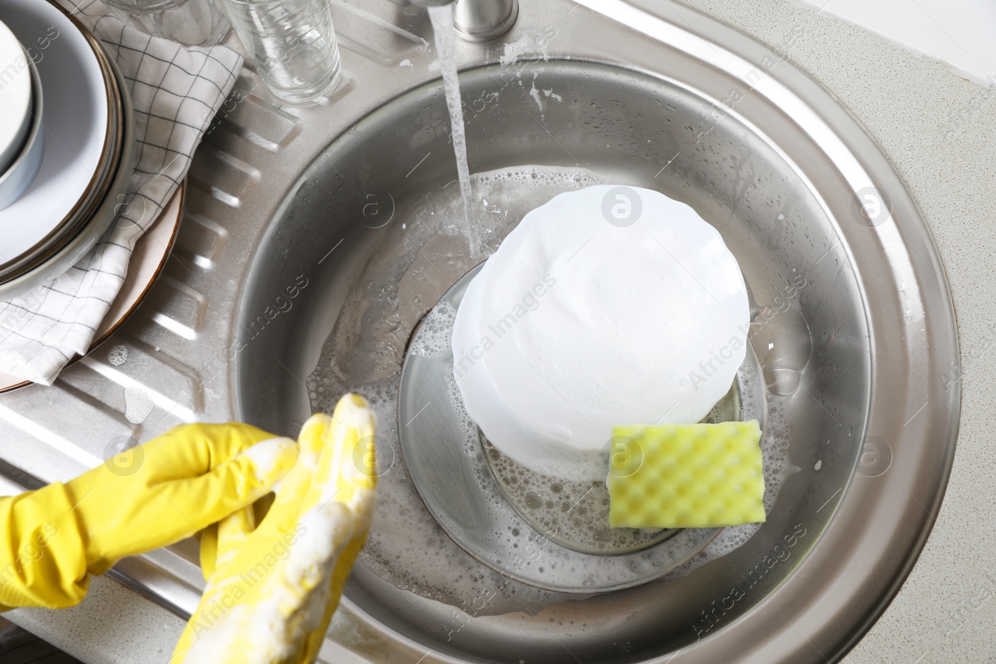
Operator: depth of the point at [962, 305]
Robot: 41.9 centimetres
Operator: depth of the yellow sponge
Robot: 43.3 centimetres
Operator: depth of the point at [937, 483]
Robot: 38.7 centimetres
